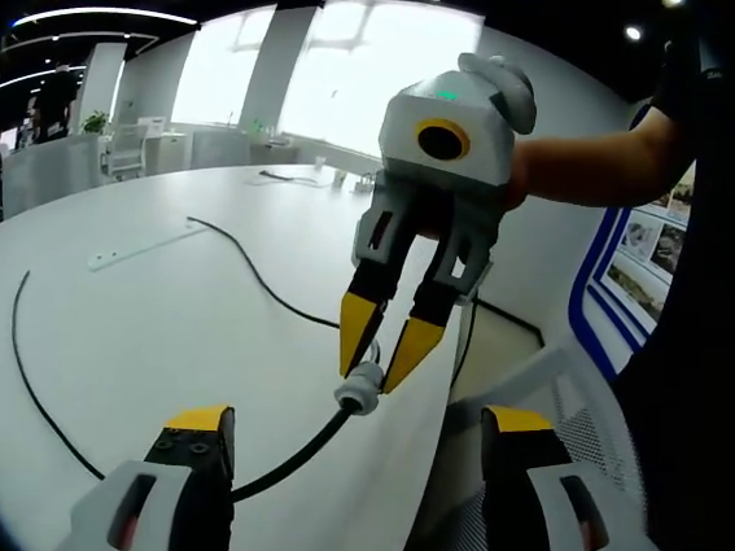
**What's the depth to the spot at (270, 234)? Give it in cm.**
62.0 centimeters

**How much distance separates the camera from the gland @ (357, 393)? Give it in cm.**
13.4 centimeters

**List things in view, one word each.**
table, cable, gripper, chair, window, plant, arm, lights

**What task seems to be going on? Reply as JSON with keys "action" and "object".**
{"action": "gripping or fitting a part on a cable", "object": "grey-white fitting on a black cable"}

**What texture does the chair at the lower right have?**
It has a fine mesh texture with many small holes.

